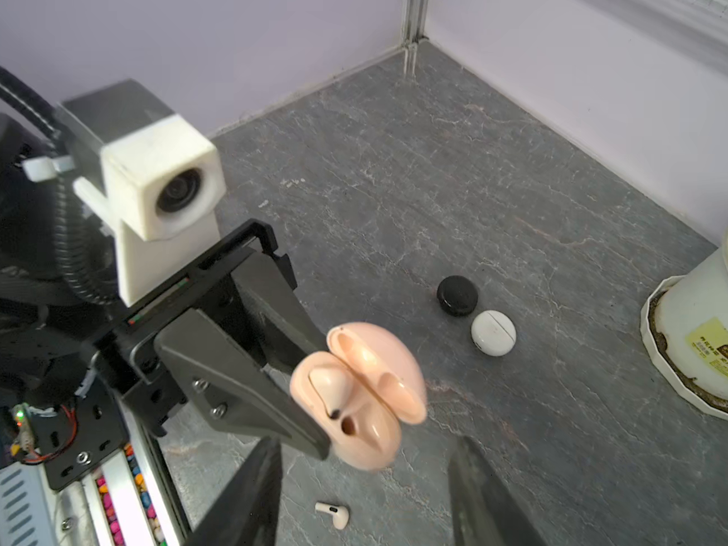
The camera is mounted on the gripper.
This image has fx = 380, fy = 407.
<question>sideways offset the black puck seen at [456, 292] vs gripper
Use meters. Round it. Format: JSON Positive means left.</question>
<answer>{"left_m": -0.12}</answer>
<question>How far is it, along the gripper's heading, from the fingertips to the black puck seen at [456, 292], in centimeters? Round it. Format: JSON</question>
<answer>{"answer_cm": 33}</answer>
